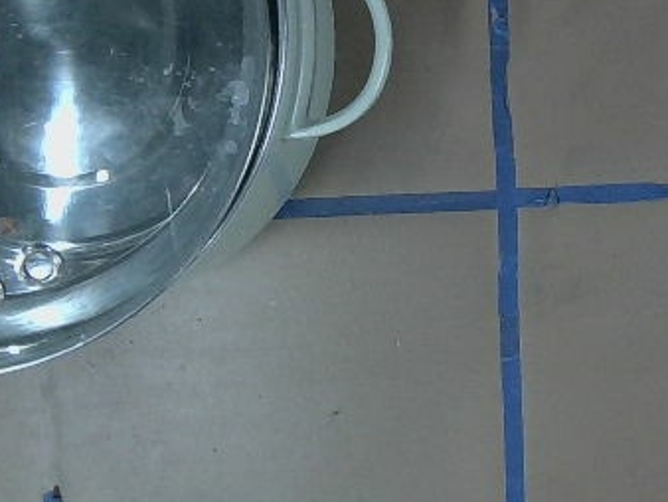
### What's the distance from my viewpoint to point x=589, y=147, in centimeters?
Maybe 45.1 centimeters.

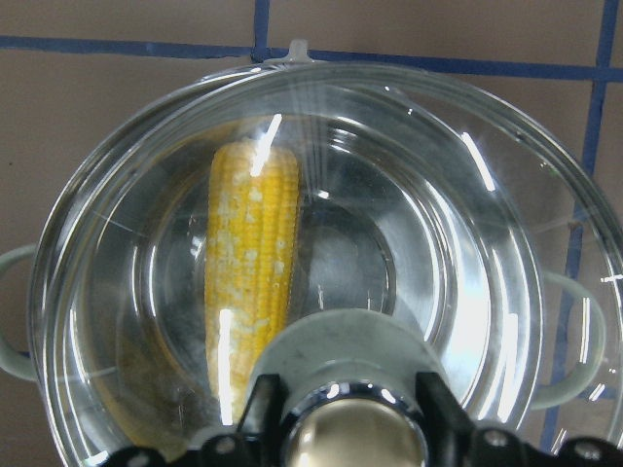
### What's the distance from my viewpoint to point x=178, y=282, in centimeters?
Maybe 25.0 centimeters.

